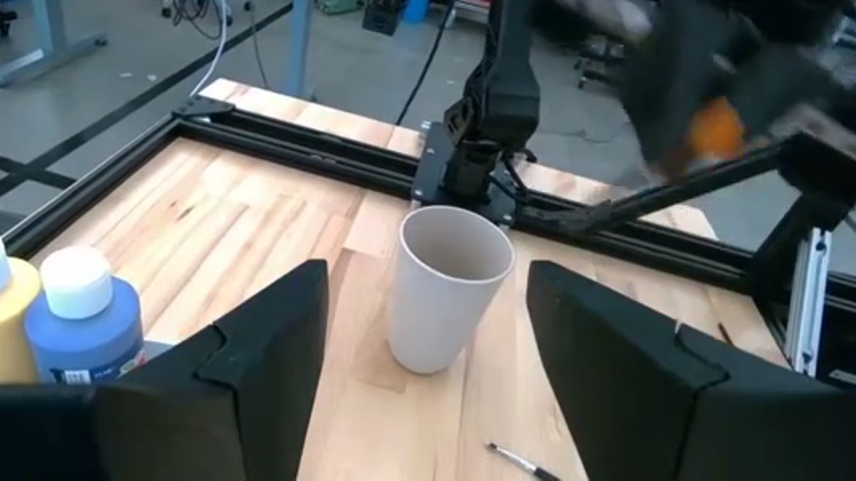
Question: Imagine the robot picked up the tall white cup and placed it at the blue bottle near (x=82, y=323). Would it have moved the object closer to the camera or farther from the camera? Return JSON.
Answer: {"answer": "closer"}

Question: Assuming the camera doesn't move, which way should the blue bottle be pushed sideways so it sits in the horizontal centre of the image? Return JSON.
Answer: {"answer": "right"}

Question: Based on the image, is the tall white cup less than 4 centimeters across? Return JSON.
Answer: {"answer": false}

Question: Find the blue bottle in the image. Is the tall white cup to the right or left of it? Return JSON.
Answer: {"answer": "right"}

